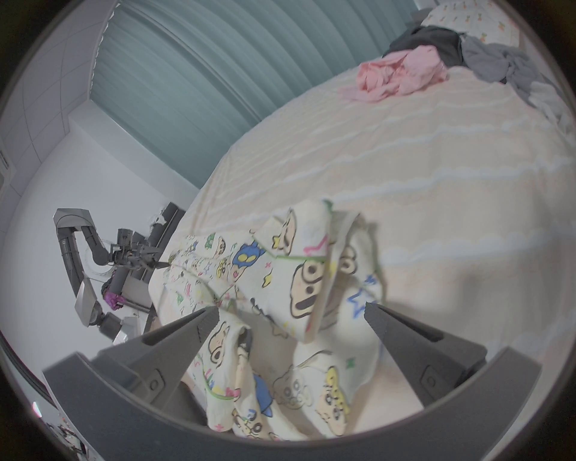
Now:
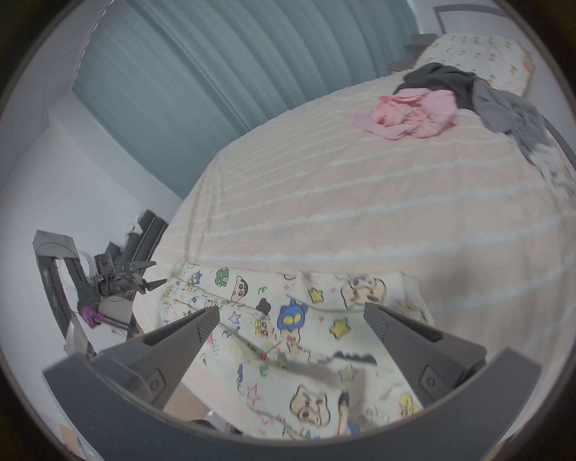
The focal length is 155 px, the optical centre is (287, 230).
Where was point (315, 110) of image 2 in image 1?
[316, 93]
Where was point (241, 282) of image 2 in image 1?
[222, 242]
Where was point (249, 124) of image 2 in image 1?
[260, 115]
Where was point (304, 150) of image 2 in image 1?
[296, 128]
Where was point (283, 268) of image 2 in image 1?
[253, 225]
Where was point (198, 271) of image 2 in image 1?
[195, 240]
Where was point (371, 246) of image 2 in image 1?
[329, 193]
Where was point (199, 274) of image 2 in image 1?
[196, 242]
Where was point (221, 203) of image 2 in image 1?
[225, 184]
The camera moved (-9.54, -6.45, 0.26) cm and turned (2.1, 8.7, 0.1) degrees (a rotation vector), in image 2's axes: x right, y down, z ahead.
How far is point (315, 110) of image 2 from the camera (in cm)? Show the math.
Same point in image 1: (316, 93)
Lens distortion: too large to triangulate
Depth ≈ 67.7 cm
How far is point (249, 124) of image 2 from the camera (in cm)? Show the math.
Same point in image 1: (260, 115)
Lens distortion: too large to triangulate
Depth ≈ 125.1 cm
